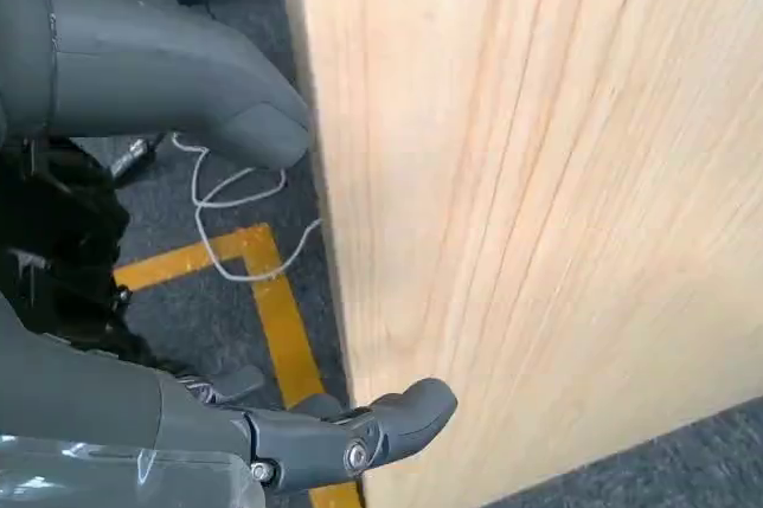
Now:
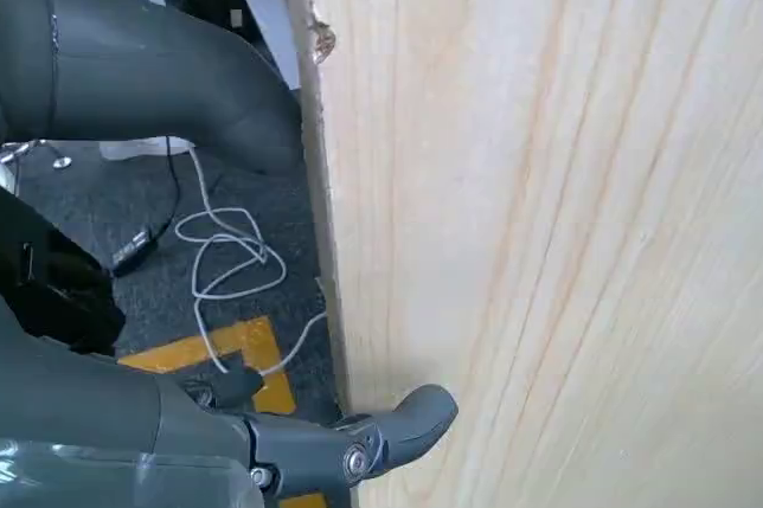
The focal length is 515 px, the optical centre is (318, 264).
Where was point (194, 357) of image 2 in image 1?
[197, 263]
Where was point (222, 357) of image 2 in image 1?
[224, 262]
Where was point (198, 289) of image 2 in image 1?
[198, 198]
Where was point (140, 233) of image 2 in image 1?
[137, 142]
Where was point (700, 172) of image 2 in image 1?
[672, 11]
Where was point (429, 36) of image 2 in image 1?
out of view
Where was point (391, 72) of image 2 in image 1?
out of view
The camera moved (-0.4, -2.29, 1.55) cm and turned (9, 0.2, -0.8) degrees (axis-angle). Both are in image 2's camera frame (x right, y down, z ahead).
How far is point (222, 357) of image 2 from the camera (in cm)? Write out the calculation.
In image 1: (224, 262)
Lens distortion: small
Without the rotation = (224, 262) rotated by (-9, -0.2, 0.8) degrees = (220, 342)
Parallax in y = 342 - 357 = -15 px
Pixels from centre = 342 - 264 = 78 px
Depth = (focal length · move down - pixels from centre · move ahead) / parallax = (515 · (-2.29) - 78 · 1.55) / (-15) = (-1179.35 - 120.9) / (-15) = -1300.25 / (-15) = 86.7 cm
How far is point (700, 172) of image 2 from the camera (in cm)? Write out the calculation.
In image 1: (672, 11)
Lens distortion: small
Without the rotation = (672, 11) rotated by (-9, -0.2, 0.8) degrees = (651, 110)
Parallax in y = 110 - 172 = -62 px
Pixels from centre = 110 - 264 = -154 px
Depth = (focal length · move down - pixels from centre · move ahead) / parallax = (515 · (-2.29) - (-154) · 1.55) / (-62) = (-1179.35 - (-238.7)) / (-62) = -940.65 / (-62) = 15.2 cm
